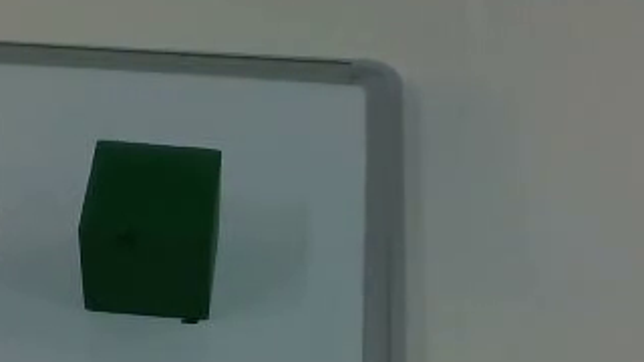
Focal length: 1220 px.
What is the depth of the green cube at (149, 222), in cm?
47.6
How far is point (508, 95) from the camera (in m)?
0.58
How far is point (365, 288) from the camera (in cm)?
49.7
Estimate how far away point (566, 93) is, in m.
0.58
